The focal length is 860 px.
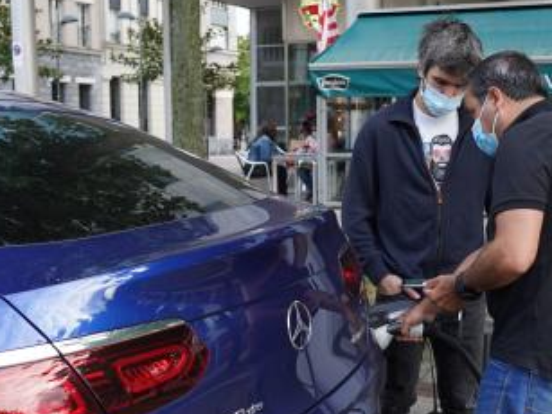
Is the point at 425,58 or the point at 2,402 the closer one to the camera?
the point at 2,402

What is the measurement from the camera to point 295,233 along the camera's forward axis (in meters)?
2.31

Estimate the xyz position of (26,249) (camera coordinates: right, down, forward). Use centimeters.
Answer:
(-53, 9, 184)

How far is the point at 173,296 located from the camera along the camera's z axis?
1813 millimetres

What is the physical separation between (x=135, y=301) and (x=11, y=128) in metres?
0.96

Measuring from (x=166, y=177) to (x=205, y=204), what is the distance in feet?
0.65

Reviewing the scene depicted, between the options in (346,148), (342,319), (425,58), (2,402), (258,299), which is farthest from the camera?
(346,148)

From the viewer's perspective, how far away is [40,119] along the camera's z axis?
262cm

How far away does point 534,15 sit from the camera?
38.2ft

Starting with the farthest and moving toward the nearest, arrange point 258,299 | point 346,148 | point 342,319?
1. point 346,148
2. point 342,319
3. point 258,299

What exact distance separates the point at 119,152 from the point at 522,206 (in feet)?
3.97

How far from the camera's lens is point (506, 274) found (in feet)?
7.02

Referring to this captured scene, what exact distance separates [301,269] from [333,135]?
45.0 feet

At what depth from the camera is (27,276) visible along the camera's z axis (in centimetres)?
171

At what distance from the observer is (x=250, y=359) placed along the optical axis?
195 cm

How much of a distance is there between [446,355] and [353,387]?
0.92 metres

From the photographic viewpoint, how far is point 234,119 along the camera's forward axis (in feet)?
191

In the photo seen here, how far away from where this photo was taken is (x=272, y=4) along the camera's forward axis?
21.5 meters

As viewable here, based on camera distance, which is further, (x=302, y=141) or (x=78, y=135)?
(x=302, y=141)

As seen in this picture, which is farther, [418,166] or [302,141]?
[302,141]

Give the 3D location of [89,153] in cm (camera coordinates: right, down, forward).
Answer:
(-54, -15, 252)

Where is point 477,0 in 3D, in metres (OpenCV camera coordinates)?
(3.73, -3.80, 15.97)

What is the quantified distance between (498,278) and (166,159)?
1.12 metres
